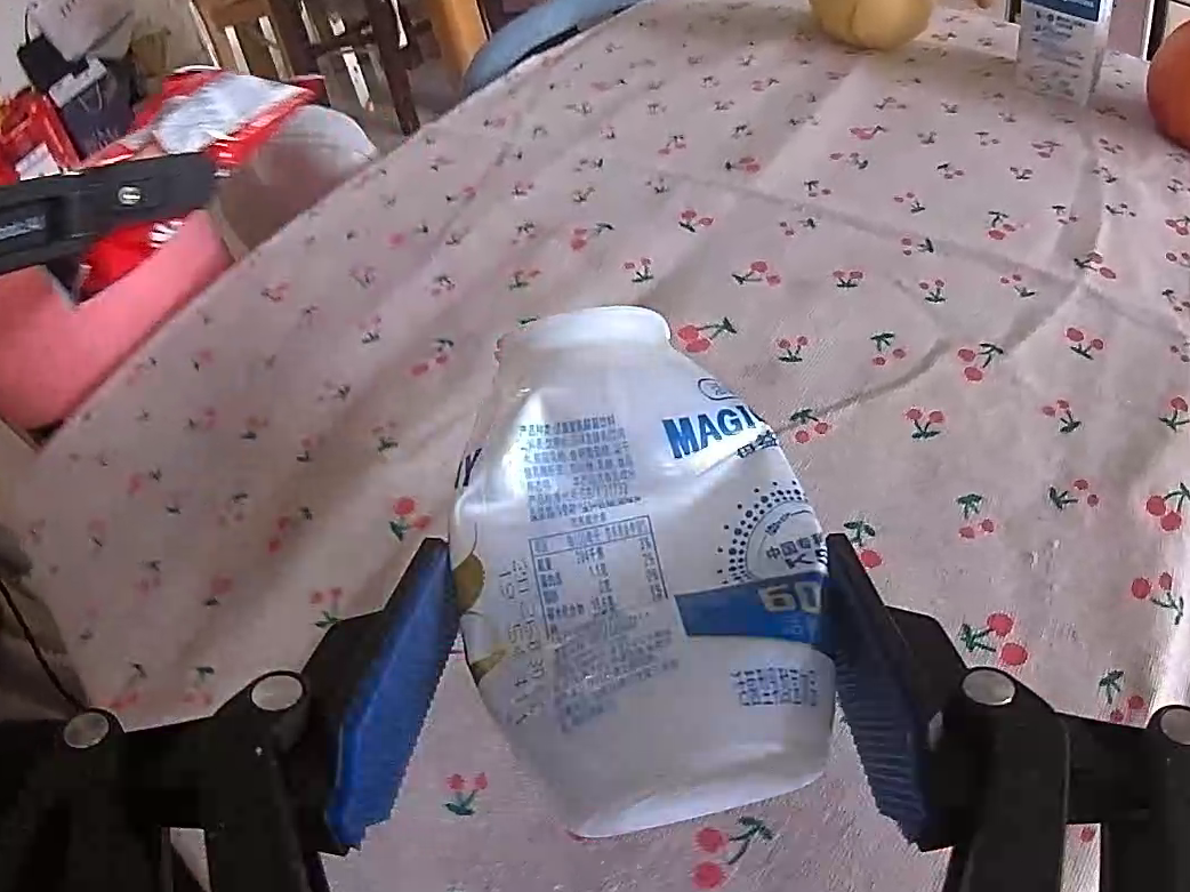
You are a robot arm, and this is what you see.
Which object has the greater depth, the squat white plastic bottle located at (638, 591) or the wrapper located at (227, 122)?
The wrapper.
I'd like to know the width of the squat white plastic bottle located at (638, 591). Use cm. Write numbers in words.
Five centimetres.
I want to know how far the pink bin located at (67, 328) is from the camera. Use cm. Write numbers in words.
Twenty-five centimetres.
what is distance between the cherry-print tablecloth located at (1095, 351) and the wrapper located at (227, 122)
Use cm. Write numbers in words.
Twenty-nine centimetres.
